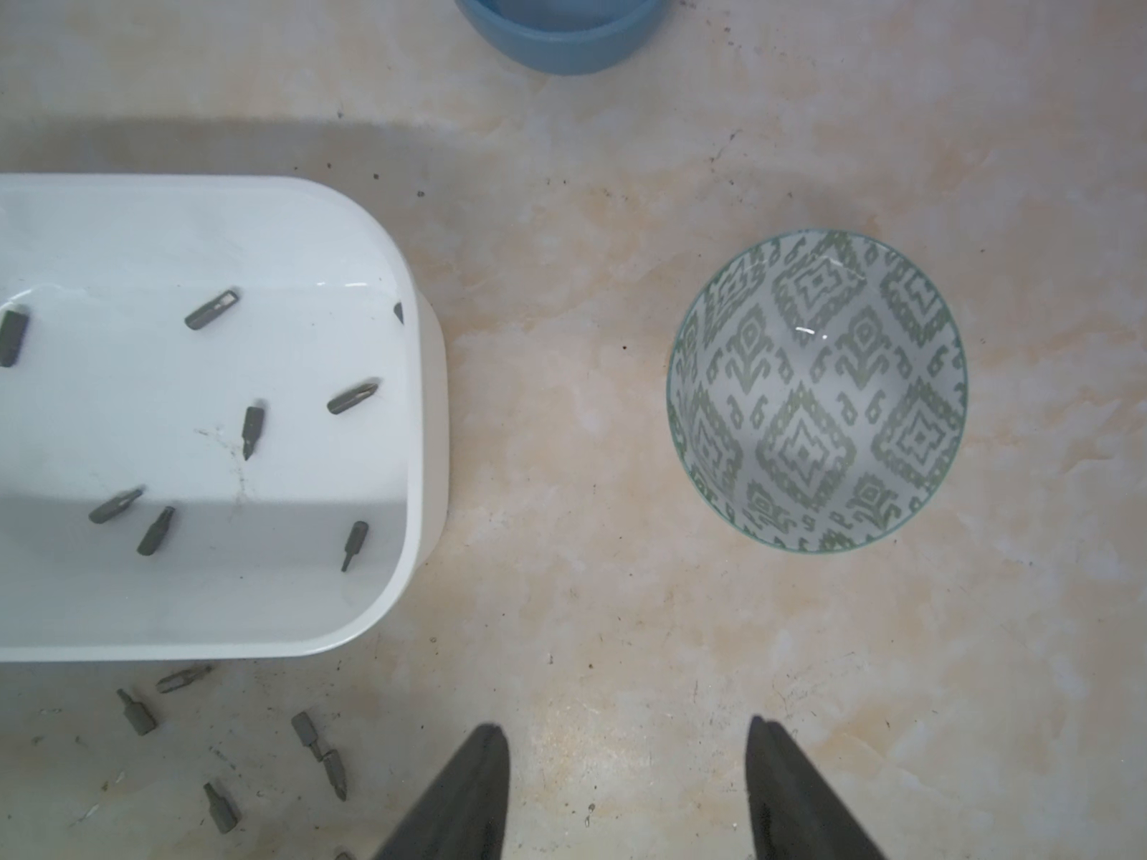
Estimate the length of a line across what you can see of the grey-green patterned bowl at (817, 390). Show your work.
Real size ≈ 11.9 cm
Edges: (759, 241), (875, 541)
Apparent size = √((875 − 759)² + (541 − 241)²) = 322 px
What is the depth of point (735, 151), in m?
0.239
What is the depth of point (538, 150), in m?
0.238
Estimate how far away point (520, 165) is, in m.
0.238
